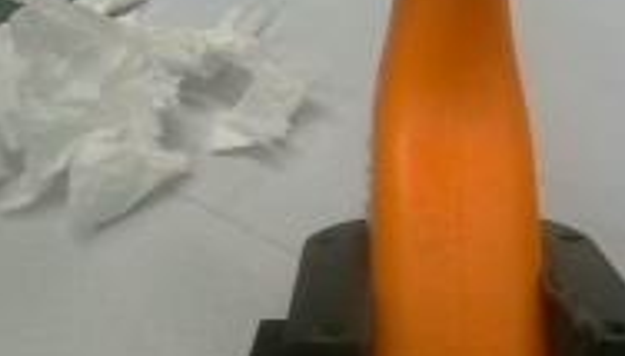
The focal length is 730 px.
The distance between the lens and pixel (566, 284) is 8.3 cm.
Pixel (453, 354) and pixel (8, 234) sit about 23.5 cm from each other.
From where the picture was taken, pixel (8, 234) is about 27.8 cm away.
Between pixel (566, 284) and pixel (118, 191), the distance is 20.5 cm.
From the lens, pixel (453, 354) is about 8.1 cm away.
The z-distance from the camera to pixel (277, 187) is 25.4 cm.
